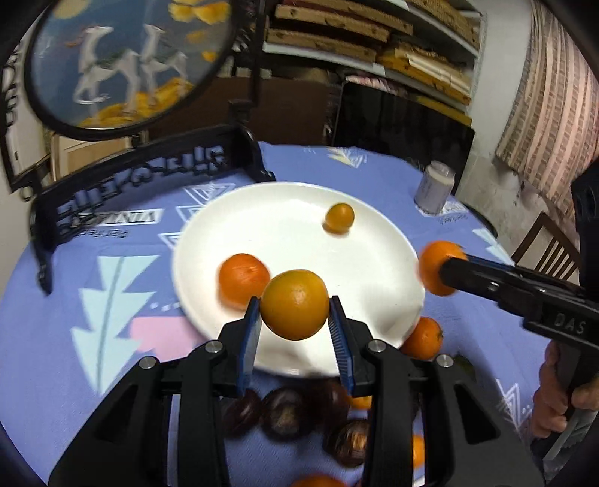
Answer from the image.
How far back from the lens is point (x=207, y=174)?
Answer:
approximately 349 millimeters
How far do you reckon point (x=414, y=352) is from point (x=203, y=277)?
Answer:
approximately 204 millimeters
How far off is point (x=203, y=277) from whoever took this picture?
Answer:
approximately 207 millimeters
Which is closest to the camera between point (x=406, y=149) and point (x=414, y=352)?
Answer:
point (x=414, y=352)
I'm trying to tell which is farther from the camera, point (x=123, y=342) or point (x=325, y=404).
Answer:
point (x=123, y=342)
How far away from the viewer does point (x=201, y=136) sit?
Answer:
approximately 297 millimeters
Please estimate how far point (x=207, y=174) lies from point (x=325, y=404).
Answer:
approximately 357 millimeters
